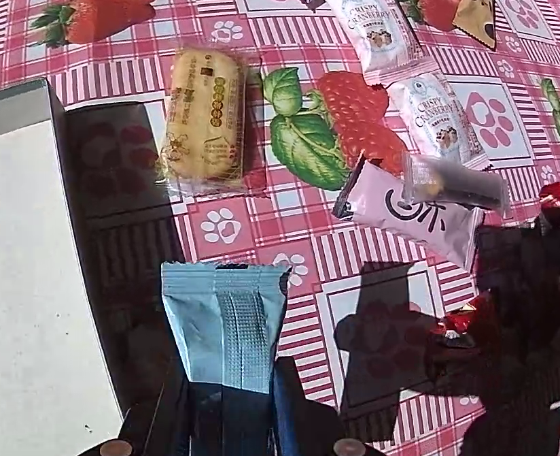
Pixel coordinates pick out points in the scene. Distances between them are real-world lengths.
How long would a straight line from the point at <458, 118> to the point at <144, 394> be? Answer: It's about 23.8 centimeters.
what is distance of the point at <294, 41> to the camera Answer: Its depth is about 24.8 centimeters.
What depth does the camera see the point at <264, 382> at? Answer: It's about 11.0 centimeters away.
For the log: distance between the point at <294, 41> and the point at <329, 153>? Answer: 7.9 centimeters or so.
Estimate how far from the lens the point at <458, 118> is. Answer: I'd estimate 24.1 centimeters.
